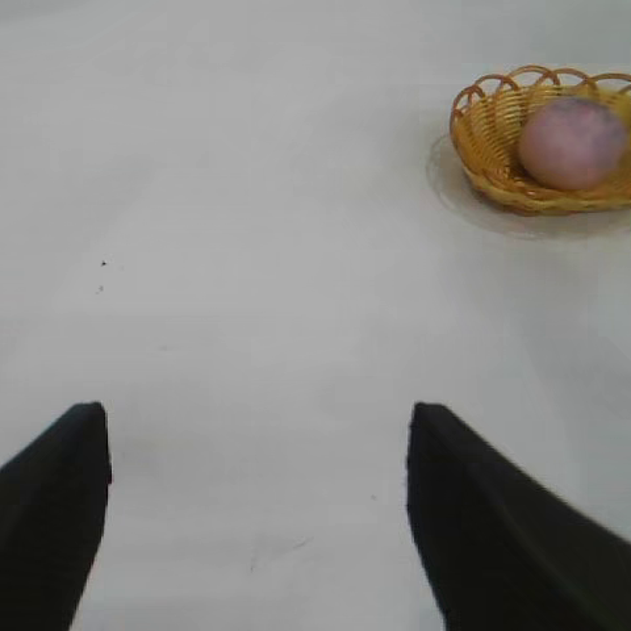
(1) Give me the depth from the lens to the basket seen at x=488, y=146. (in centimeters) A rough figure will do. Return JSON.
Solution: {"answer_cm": 43}
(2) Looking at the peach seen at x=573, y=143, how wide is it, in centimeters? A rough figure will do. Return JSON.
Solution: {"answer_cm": 5}
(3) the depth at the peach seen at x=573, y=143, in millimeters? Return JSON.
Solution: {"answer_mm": 384}
